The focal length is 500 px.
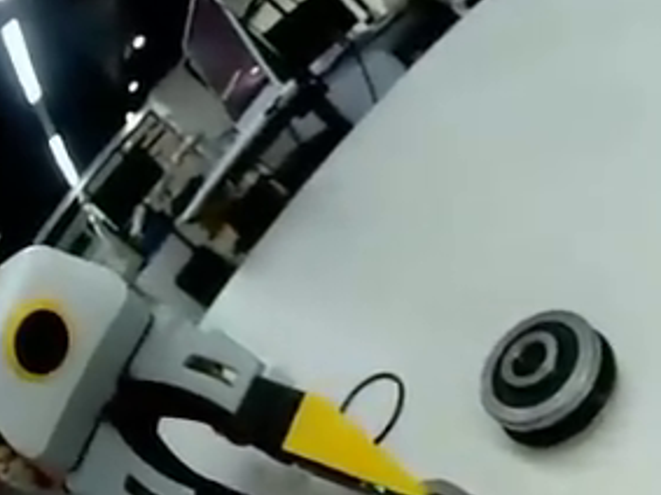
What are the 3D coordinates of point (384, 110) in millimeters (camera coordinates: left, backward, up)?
(-69, -670, 191)

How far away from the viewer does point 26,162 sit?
4079mm

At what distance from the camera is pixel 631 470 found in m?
0.105

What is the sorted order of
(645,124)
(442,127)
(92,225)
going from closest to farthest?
(645,124)
(442,127)
(92,225)

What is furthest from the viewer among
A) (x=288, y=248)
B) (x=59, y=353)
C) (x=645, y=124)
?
(x=288, y=248)

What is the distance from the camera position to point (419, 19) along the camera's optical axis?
1.954m

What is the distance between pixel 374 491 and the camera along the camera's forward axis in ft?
0.451

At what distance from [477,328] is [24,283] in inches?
7.01

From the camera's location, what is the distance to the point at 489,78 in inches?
17.37

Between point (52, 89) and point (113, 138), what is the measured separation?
4.656ft

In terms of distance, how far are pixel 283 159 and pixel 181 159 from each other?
167.0 cm

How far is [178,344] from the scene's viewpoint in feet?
0.594

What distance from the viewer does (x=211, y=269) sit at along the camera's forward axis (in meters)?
3.877

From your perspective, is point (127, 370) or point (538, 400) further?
point (127, 370)

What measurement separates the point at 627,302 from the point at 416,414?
9.5cm

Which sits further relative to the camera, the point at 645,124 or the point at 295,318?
the point at 295,318

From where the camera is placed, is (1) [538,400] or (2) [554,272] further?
(2) [554,272]

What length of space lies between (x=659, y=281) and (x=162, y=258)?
3.907m

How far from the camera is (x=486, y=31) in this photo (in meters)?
0.603

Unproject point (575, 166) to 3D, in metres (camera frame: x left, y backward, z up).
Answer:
(-0.122, -0.227, 0.044)

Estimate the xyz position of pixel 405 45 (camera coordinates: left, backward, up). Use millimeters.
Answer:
(-290, -2008, 884)

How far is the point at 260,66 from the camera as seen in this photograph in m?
0.713

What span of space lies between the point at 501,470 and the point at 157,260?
388.8 cm
